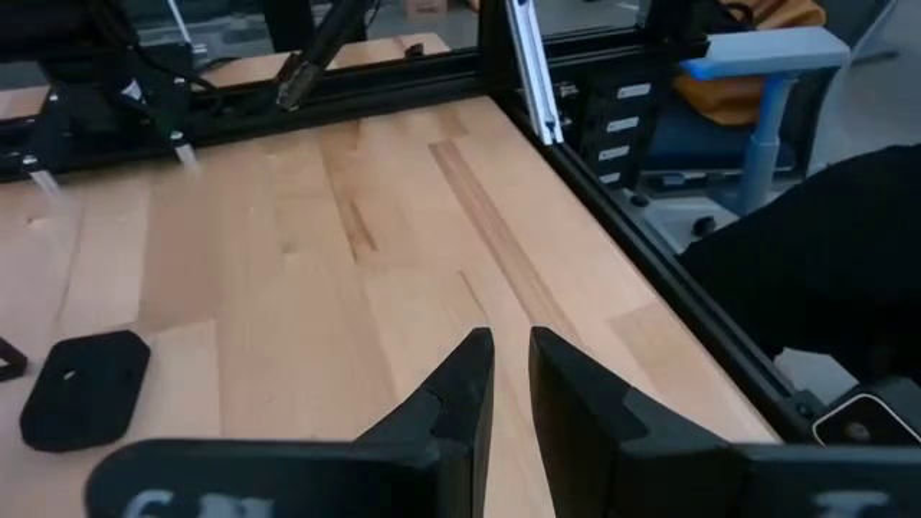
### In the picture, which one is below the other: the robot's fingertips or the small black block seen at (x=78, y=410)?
the small black block seen at (x=78, y=410)

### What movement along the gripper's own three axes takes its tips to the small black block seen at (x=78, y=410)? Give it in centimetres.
20.7 centimetres left; 9.5 centimetres down; 9.8 centimetres forward

